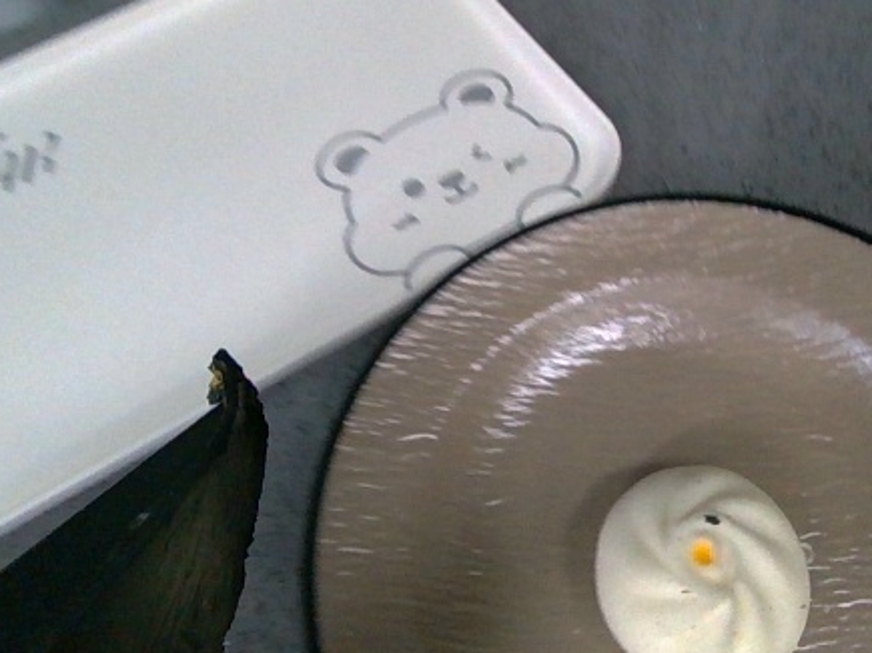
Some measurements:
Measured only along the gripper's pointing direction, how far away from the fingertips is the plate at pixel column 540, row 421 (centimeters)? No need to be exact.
12 cm
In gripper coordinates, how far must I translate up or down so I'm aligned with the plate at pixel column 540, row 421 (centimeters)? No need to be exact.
Down by 11 cm
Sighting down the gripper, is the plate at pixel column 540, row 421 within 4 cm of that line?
No
